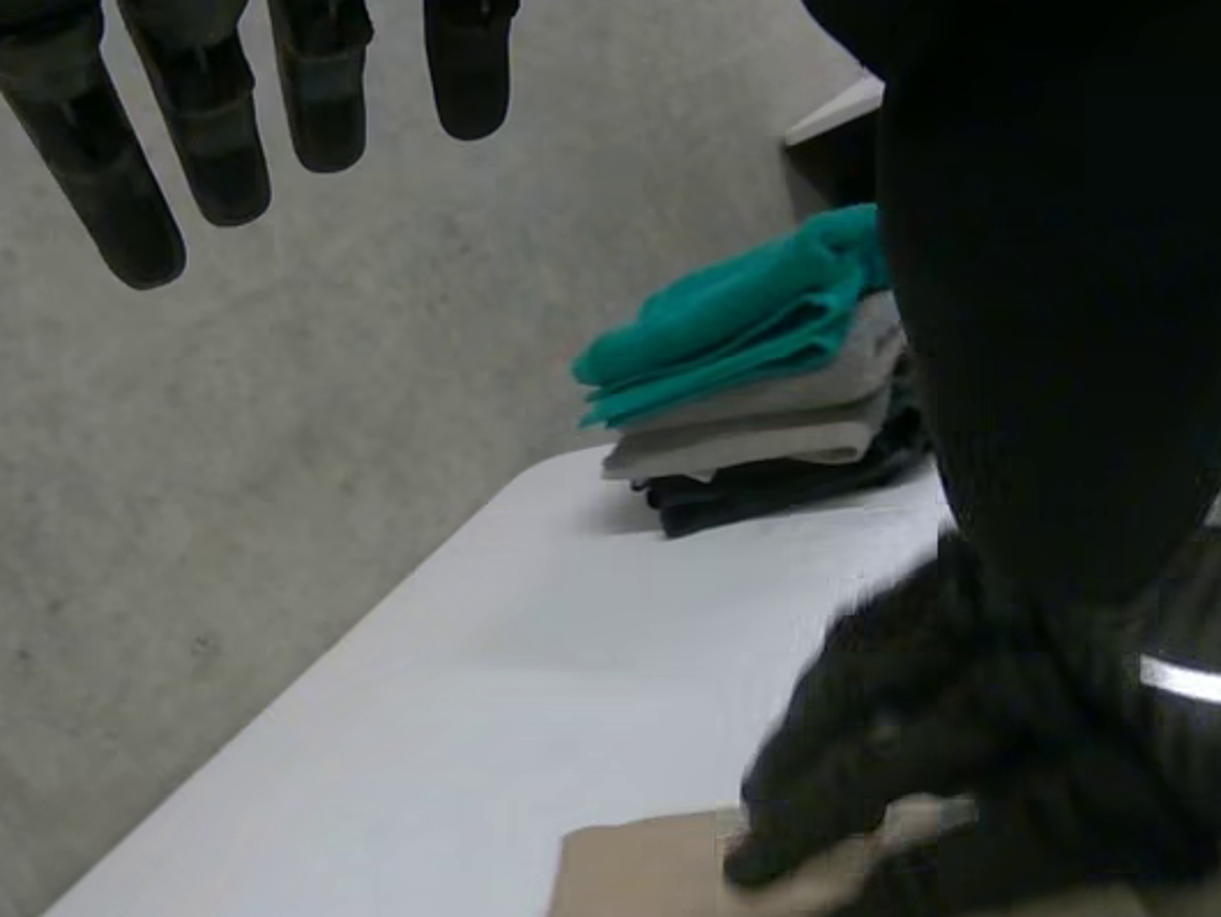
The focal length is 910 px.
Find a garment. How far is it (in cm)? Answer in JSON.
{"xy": [835, 434], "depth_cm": 56.5}
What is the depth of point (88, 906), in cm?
58.3
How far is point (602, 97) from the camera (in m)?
1.244
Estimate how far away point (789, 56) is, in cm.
174.3
